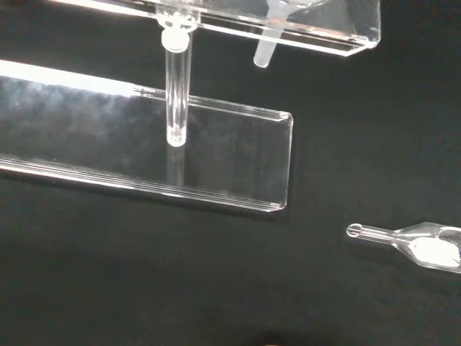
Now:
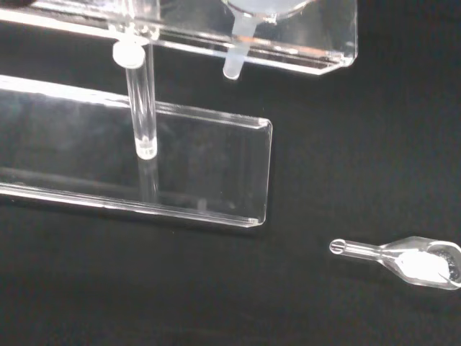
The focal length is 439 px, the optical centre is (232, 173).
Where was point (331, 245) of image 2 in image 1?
[348, 229]
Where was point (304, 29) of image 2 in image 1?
[333, 15]
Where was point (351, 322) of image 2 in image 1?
[366, 300]
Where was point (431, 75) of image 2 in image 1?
[442, 75]
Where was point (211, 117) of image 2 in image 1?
[235, 110]
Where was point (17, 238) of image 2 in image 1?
[58, 215]
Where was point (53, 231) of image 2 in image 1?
[91, 209]
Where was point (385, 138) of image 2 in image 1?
[398, 132]
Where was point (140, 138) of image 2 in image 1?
[172, 126]
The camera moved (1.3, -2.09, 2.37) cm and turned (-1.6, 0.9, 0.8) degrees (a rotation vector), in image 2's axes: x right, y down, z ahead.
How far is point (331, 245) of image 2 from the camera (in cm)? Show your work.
In image 1: (348, 229)
Lens distortion: small
Corrected for the turn = (348, 229) rotated by (1.6, -0.9, -0.8) degrees = (341, 215)
Parallax in y = 215 - 245 = -30 px
Pixels from centre = 215 - 173 = 42 px
Depth = (focal length × move down - pixels from centre × move ahead) / parallax = (439 × (-2.09) - 42 × 2.37) / (-30) = (-917.51 - 99.54) / (-30) = -1017.05 / (-30) = 33.9 cm
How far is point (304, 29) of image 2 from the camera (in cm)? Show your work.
In image 1: (333, 15)
Lens distortion: small
Corrected for the turn = (333, 15) rotated by (1.6, -0.9, -0.8) degrees = (324, 0)
Parallax in y = 0 - 29 = -29 px
Pixels from centre = 0 - 173 = -173 px
Depth = (focal length × move down - pixels from centre × move ahead) / parallax = (439 × (-2.09) - (-173) × 2.37) / (-29) = (-917.51 - (-410.01)) / (-29) = -507.5 / (-29) = 17.5 cm
